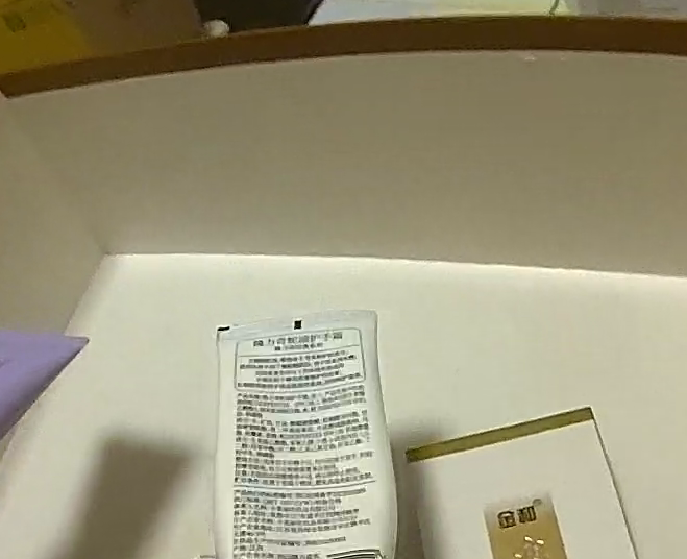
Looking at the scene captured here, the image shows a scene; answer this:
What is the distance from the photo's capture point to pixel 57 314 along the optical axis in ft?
1.156

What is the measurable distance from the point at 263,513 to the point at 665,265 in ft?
0.674

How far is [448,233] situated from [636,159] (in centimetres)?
8.5

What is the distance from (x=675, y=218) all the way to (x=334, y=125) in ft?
0.423

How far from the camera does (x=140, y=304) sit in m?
0.355

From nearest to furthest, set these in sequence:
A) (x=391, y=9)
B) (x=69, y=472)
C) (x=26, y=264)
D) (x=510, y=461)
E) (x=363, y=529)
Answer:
(x=363, y=529)
(x=510, y=461)
(x=69, y=472)
(x=26, y=264)
(x=391, y=9)

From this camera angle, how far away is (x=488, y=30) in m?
0.238

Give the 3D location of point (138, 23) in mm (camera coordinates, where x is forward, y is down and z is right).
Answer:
(1046, -371, -285)

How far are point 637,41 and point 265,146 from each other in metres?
0.144

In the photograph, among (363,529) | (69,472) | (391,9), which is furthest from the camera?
(391,9)

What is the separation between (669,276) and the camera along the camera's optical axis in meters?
0.293

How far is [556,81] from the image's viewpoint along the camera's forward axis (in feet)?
0.789

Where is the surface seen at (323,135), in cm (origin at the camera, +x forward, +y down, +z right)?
(28.6, -5.4, -0.7)

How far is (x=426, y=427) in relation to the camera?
279 mm

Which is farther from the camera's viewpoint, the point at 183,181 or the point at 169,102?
the point at 183,181

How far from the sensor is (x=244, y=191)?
12.69 inches

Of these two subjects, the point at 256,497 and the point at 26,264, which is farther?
the point at 26,264

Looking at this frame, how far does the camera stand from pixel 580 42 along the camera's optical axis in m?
0.228

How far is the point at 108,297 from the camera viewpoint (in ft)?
1.196

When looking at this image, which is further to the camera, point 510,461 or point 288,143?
point 288,143

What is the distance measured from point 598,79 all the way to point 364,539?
0.537 ft

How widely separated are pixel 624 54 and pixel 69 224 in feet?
0.845

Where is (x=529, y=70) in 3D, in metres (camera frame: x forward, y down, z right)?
(0.240, -0.068, 0.059)
